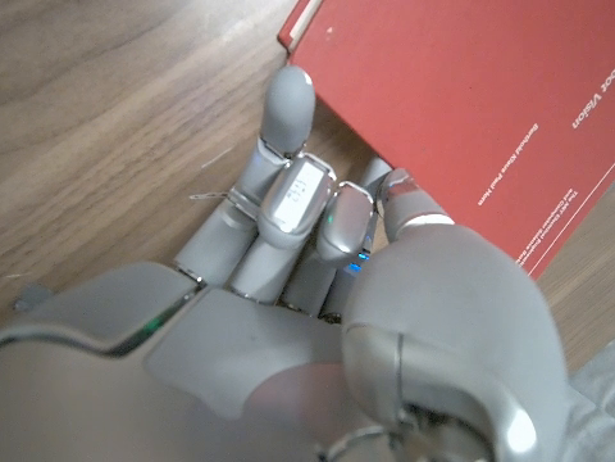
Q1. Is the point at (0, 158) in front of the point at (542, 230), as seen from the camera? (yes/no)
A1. yes

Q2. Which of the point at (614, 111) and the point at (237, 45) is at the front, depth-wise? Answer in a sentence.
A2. Between the point at (614, 111) and the point at (237, 45), the lens is nearest to the point at (237, 45).

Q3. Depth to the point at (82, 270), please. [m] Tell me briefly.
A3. The depth of the point at (82, 270) is 0.160 m.

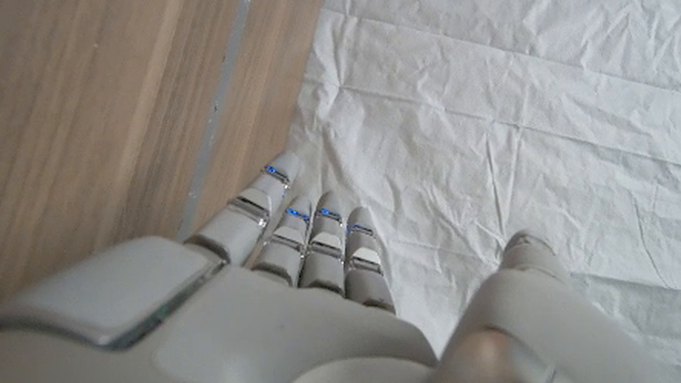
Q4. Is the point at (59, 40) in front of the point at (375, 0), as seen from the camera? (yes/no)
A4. yes

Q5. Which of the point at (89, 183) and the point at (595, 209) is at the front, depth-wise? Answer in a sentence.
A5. Between the point at (89, 183) and the point at (595, 209), the lens is nearest to the point at (89, 183).

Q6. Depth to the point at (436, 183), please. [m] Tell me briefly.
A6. The depth of the point at (436, 183) is 0.520 m.

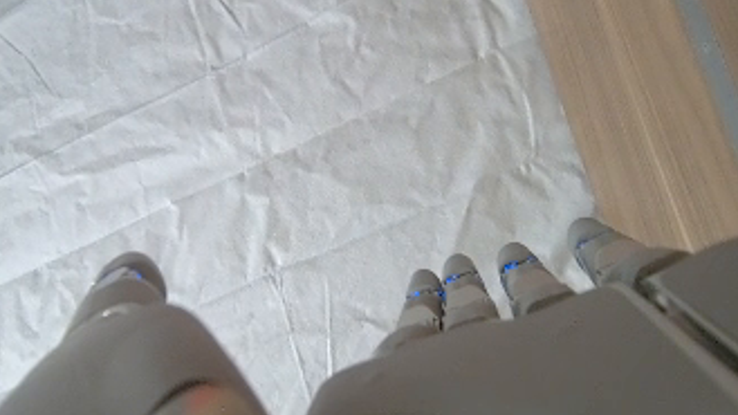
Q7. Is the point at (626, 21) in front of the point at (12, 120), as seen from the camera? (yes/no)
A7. yes

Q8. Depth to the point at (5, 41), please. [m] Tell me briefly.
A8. The depth of the point at (5, 41) is 0.643 m.

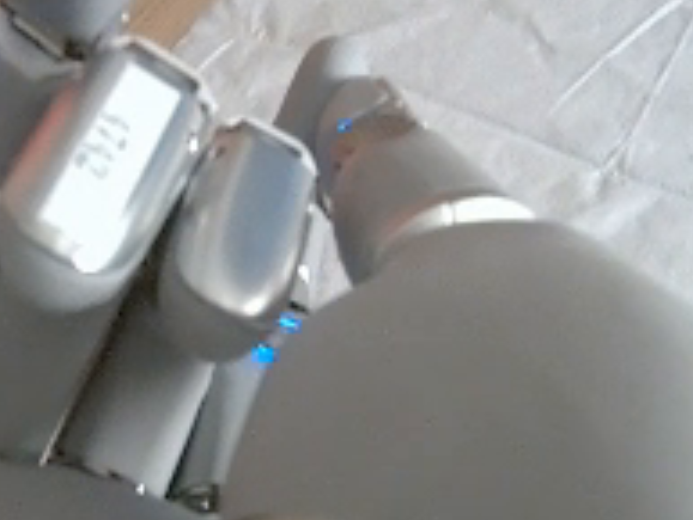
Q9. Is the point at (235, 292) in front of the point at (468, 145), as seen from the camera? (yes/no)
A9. yes

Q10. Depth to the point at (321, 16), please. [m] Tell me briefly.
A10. The depth of the point at (321, 16) is 0.655 m.

